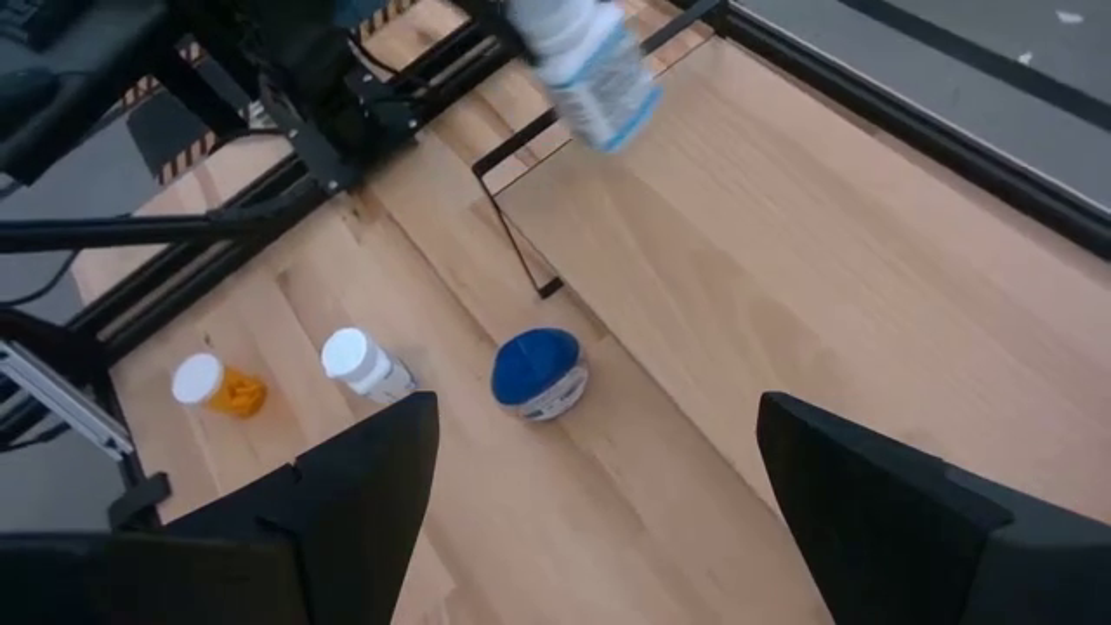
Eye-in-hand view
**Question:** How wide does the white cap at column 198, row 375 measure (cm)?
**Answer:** 4.5

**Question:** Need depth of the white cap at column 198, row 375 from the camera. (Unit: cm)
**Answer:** 48.0

